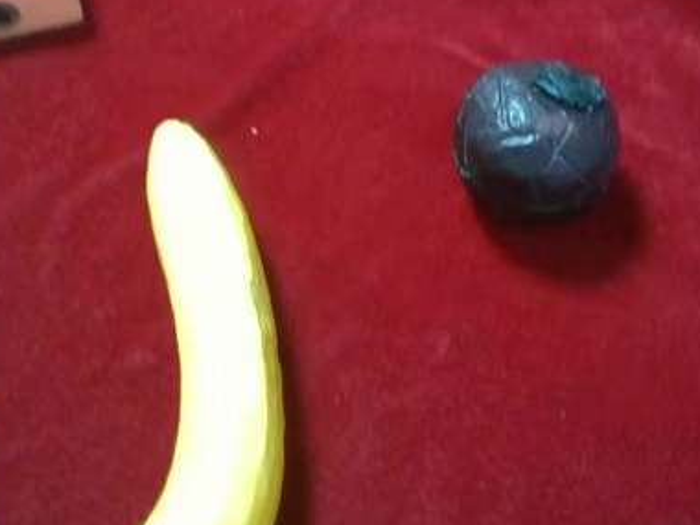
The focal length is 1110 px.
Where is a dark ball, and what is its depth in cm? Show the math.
Pixel: (536, 133)
Endpoints: (454, 140), (618, 140)
Size in the image = 618 - 454 = 164 px
Actual size ≈ 5.6 cm
Depth = focal length · actual size / size in the image = 1110 · 5.6 / 164 = 37.9 cm
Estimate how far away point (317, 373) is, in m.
0.382
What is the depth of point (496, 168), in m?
0.376
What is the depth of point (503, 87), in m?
0.383
